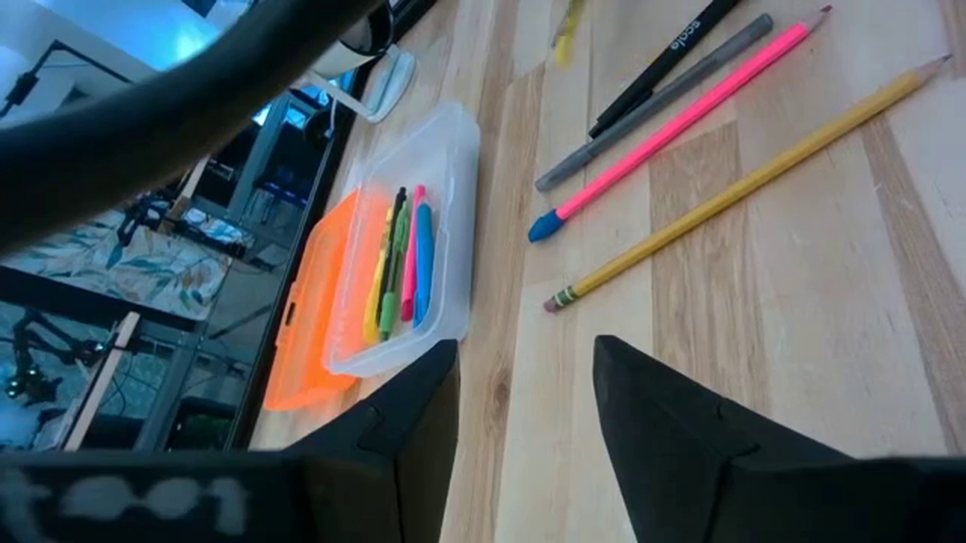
<question>Give me the side offset to the black pen near (636, 95), measured from the fingertips. [inches] Round it. Leave out the unit. Positive means right.</question>
<answer>3</answer>
<question>Estimate how far from the lens the black pen near (636, 95) is. [inches] Round it. Leave out the unit.</question>
<answer>11</answer>
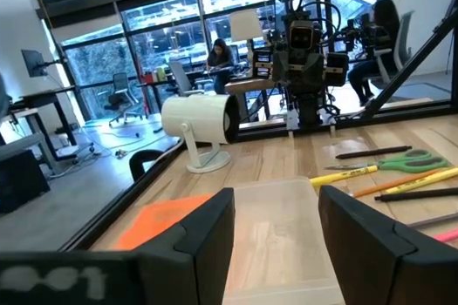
<question>Give me the side offset to the yellow pencil near (445, 174), measured from the fingertips. [inches] Round it. Leave out the unit. Positive means right.</question>
<answer>11</answer>
<question>Estimate how far from the lens the yellow pencil near (445, 174) is. [inches] Round it. Leave out the unit.</question>
<answer>17</answer>
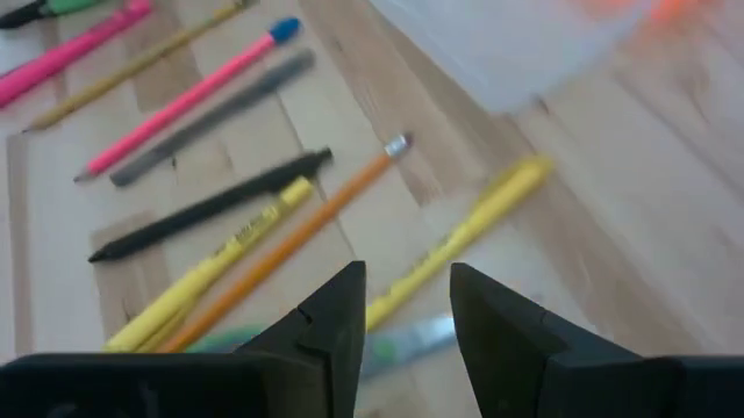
<question>Give me the side offset to the pink highlighter near (35, 71), measured from the fingertips. [inches] Round it. Leave out the unit. Use signs: + is right.</question>
<answer>-10</answer>
<question>Estimate how far from the lens the black pen near (272, 180) is. [inches] Round it. Leave out the unit.</question>
<answer>9</answer>
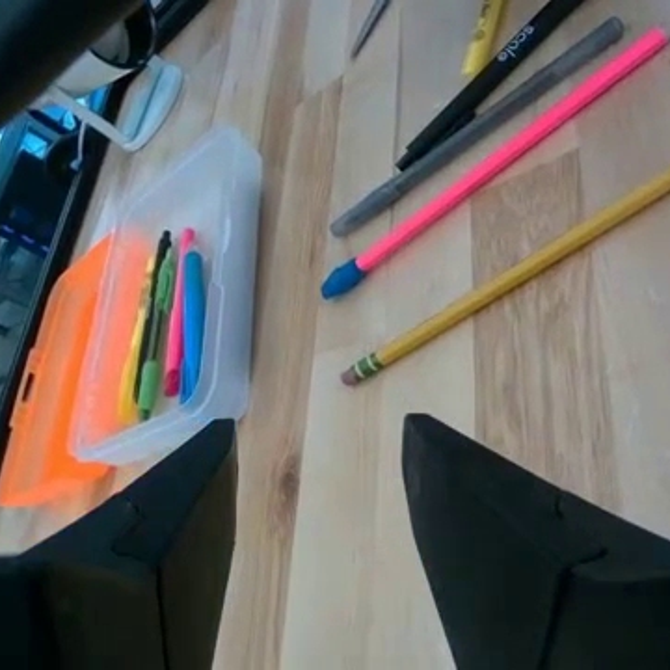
<question>Give me the side offset to the pink highlighter, measured from the fingertips. [inches] Round it. Leave out the unit. Count right as positive.</question>
<answer>-3</answer>
<question>Estimate how far from the lens the black pen near (455, 118) is. [inches] Round it. Leave out the unit.</question>
<answer>11</answer>
